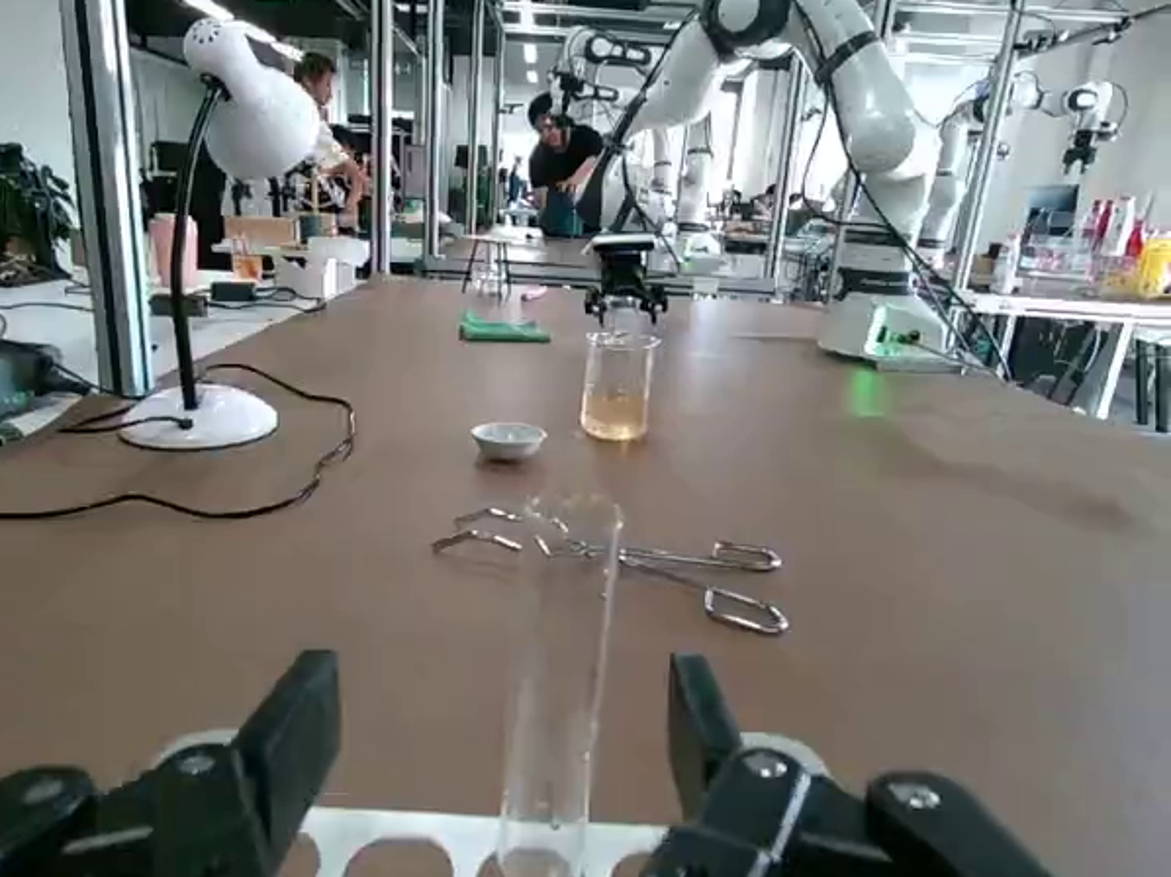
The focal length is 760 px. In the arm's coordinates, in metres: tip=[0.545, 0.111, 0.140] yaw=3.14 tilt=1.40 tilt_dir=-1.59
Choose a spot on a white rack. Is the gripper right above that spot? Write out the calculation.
White rack: at (408, 852)
Where the gripper would land: (507, 675)
Gap right in the image ≈ -0.020 m
Gap up in the image ≈ -0.003 m
Image right, in the arm's axes = (cos(yaw), sin(yaw)) = (cos(3.14), sin(3.14)) = (-1.000, 0.002)
Image up, in the arm's axes = (-sin(yaw), cos(yaw)) = (-0.002, -1.000)
Move = gap right × image right + gap up × image up = -0.020 × (-1.000, 0.002) + (-0.003) × (-0.002, -1.000) = (0.020, 0.003) m
Target = tip + move = (0.545, 0.111) + (0.020, 0.003) = (0.565, 0.114) m
Distance to move = √(0.020² + 0.003²) = 0.02022 m
Lined up (within 0.02 m)? 0.02022 ≥ 0.02, so no
